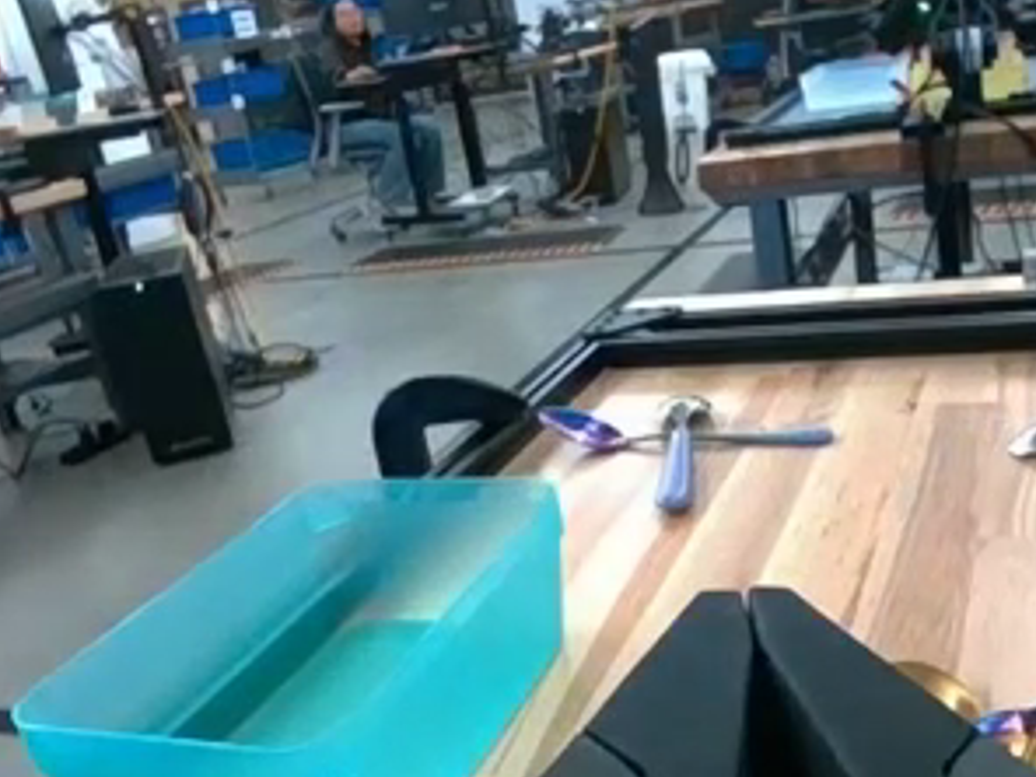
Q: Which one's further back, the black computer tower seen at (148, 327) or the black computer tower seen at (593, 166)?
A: The black computer tower seen at (593, 166) is further.
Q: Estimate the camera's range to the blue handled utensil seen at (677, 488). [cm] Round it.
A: Somewhere near 59 cm.
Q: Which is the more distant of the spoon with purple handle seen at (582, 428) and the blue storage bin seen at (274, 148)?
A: The blue storage bin is further.
